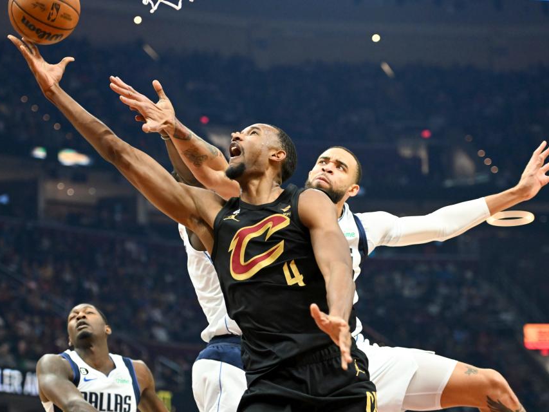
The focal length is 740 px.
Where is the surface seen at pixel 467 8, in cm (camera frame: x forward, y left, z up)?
(2508, -657, 672)

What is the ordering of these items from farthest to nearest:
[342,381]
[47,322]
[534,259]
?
[534,259], [47,322], [342,381]

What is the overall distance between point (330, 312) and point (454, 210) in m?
2.32

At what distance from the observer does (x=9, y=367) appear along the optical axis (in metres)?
15.6

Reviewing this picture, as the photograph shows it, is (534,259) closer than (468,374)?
No

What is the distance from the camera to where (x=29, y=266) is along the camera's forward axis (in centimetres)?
1903

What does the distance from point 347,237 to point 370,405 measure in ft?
5.23

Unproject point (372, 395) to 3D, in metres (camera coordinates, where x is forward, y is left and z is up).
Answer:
(3.03, -0.40, -0.78)

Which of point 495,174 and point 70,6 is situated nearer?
point 70,6

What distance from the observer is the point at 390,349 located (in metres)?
4.44

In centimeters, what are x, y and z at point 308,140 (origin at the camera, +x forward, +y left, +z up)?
(2390, -110, 214)

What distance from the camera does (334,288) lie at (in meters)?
2.86

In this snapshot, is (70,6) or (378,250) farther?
(378,250)

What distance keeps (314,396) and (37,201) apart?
1968 centimetres

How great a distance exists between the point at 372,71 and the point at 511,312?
9265mm

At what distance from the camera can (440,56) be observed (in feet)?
83.7

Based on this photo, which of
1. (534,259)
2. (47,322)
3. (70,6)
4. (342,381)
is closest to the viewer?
(342,381)

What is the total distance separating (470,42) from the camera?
25356 millimetres

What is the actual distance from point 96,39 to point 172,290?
907cm

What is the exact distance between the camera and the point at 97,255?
67.1 ft

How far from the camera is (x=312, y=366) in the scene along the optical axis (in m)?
2.98

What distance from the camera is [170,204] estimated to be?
330 cm

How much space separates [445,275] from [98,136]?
1950 cm
